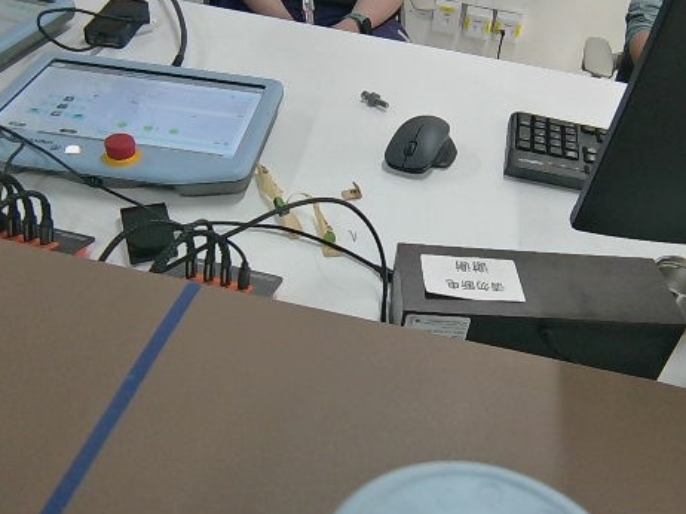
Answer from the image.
Quick one: depth of the surface at (443, 253)?

56.9 centimetres

What's farther from the viewpoint: the surface at (299, 67) or the surface at (28, 332)?

The surface at (299, 67)

how far is the surface at (521, 196) from the surface at (553, 299) in real life

24.4 centimetres

Which is farther out, the surface at (334, 205) or the surface at (553, 299)?

The surface at (334, 205)

I'm trying to tell which is farther from the camera, the surface at (521, 196) or the surface at (336, 83).

The surface at (336, 83)

